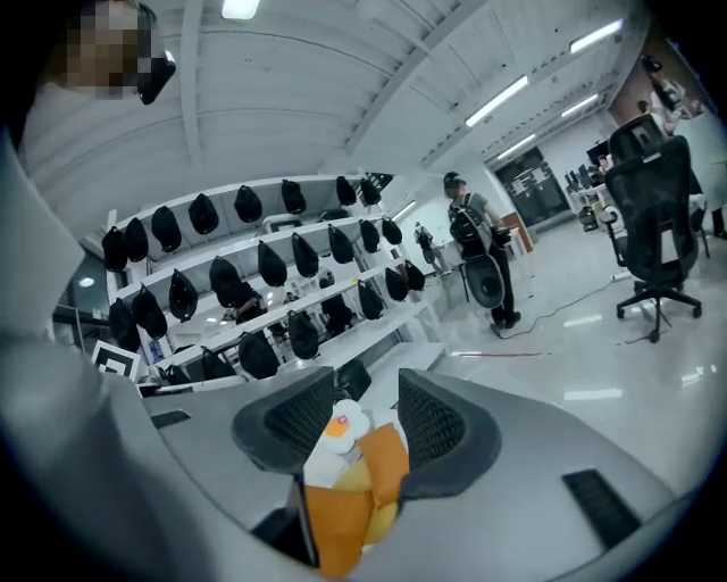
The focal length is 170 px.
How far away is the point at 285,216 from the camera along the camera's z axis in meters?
1.160

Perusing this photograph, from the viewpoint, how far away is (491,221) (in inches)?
49.50

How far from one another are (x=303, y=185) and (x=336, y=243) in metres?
0.580

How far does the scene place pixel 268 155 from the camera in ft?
5.435

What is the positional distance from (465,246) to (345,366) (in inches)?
55.78

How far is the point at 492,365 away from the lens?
3.451 ft

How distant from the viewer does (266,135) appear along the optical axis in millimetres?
1401

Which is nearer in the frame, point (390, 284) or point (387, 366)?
point (390, 284)

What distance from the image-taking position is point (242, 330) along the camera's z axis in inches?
28.64

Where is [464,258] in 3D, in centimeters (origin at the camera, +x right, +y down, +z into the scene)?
(88.6, -23.1, 139.7)

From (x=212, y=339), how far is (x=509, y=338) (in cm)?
206.3

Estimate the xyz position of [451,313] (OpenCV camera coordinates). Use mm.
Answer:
(1335, 436, 2451)

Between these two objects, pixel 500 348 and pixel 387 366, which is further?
pixel 387 366

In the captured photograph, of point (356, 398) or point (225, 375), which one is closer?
point (225, 375)

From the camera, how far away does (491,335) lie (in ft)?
4.582

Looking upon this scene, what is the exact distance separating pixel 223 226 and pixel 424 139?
342.0 cm

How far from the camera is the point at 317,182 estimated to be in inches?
47.70
